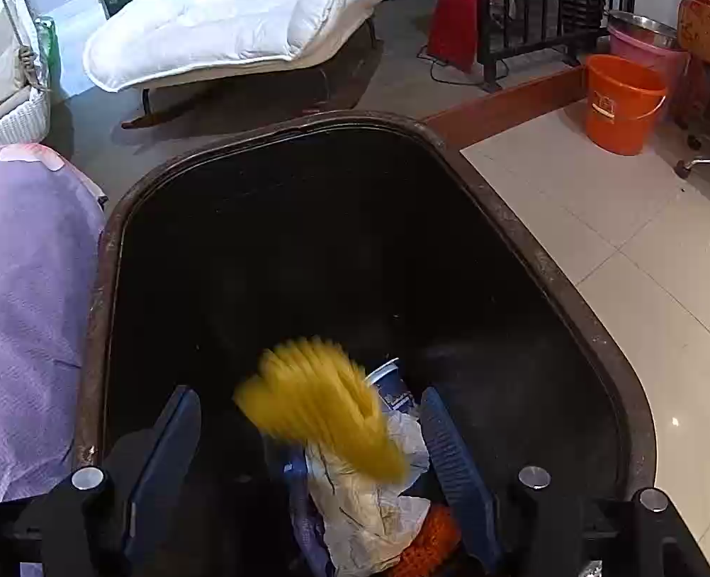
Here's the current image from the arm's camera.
depth from camera for pixel x=222, y=18
In inches, please. A rough figure will do. Write numbers in words.
Answer: forty inches
depth from camera for pixel x=537, y=450
In inches, please. A rough figure will do. Write numbers in words.
Answer: eight inches
depth from camera for pixel x=76, y=319
In inches, please. A rough figure will do. Write numbers in words.
Answer: seven inches
depth from camera for pixel x=240, y=338
In inches, please. A rough figure will do. Write numbers in words.
Answer: fifteen inches
depth from camera for pixel x=267, y=192
In inches, please. A rough figure will do. Write numbers in words.
Answer: twelve inches
depth from camera for pixel x=248, y=10
In inches, please. A rough figure will do. Write numbers in words.
Answer: forty-one inches
